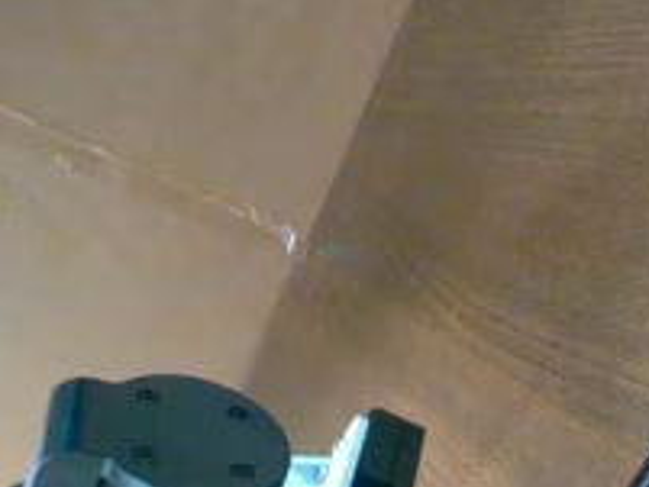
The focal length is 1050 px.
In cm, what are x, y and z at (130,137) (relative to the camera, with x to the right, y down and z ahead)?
(-16.8, -9.2, 91.1)

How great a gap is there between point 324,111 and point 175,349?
0.26 m

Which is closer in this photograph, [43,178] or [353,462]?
[353,462]

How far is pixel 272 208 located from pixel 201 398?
657mm

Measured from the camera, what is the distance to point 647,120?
0.54 metres

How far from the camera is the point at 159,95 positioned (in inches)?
35.95

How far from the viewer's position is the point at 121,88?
2.962 feet

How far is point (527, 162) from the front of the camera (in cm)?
63.6

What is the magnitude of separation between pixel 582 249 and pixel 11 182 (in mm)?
532

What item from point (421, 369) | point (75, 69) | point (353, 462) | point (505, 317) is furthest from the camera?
point (75, 69)

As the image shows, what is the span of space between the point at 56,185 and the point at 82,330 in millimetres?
130

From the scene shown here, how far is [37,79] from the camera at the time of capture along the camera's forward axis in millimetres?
884

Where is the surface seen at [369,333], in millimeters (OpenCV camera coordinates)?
(32, 65, 752)

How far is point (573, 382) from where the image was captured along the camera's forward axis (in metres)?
0.50

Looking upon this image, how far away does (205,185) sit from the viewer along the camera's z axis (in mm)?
935

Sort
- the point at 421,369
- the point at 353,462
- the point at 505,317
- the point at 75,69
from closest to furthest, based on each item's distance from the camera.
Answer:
the point at 353,462 < the point at 505,317 < the point at 421,369 < the point at 75,69

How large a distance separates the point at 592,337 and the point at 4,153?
0.56 meters

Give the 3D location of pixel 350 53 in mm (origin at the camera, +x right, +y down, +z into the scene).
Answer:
(23, -170, 952)

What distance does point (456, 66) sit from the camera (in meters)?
0.81

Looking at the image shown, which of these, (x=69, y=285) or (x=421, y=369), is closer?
(x=421, y=369)

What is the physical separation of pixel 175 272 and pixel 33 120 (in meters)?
0.18

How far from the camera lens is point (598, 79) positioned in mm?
598

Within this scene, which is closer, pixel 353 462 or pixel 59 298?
pixel 353 462
